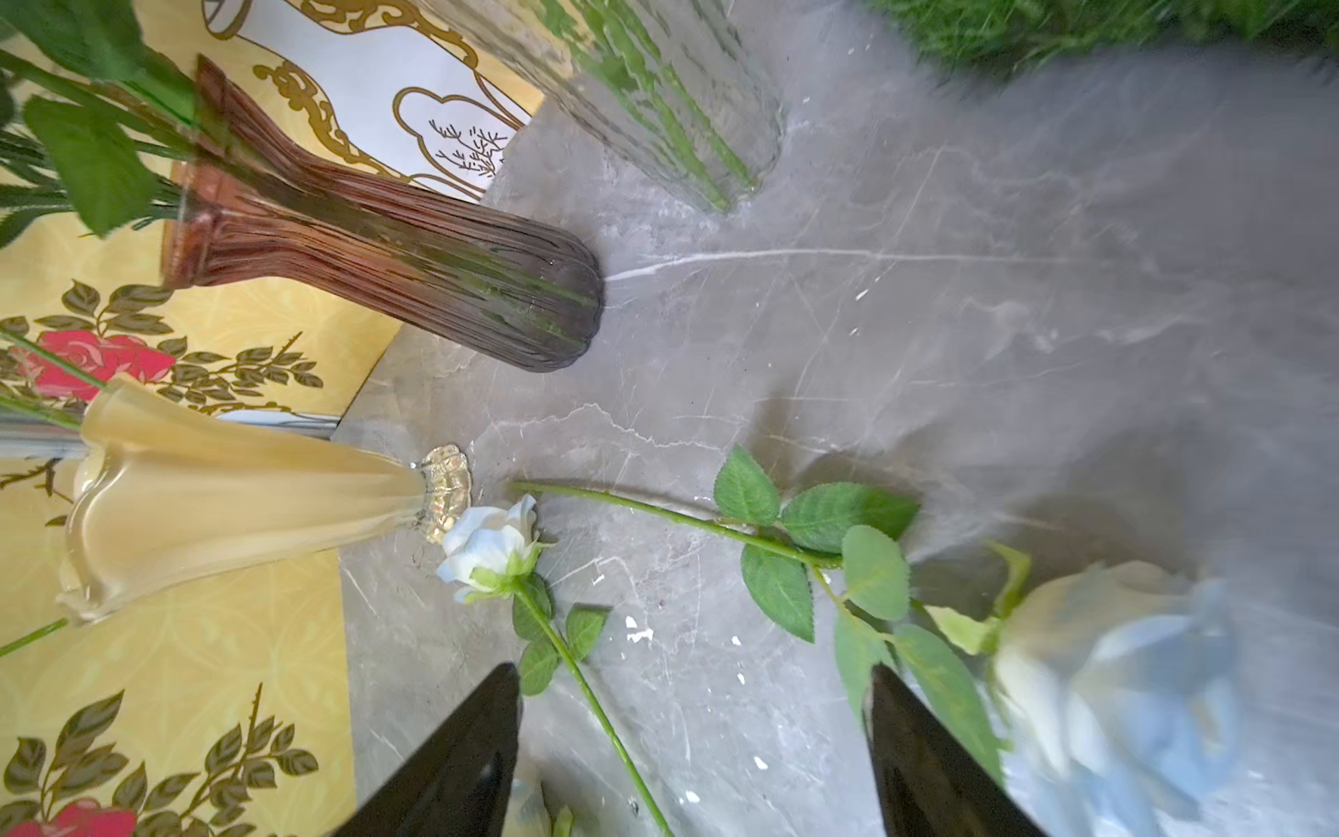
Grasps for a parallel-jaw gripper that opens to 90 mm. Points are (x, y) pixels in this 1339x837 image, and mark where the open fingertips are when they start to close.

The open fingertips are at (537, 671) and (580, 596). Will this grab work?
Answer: No

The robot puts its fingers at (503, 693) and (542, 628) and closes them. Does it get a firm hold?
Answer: No

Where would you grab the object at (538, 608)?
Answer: [[523, 671], [564, 598]]

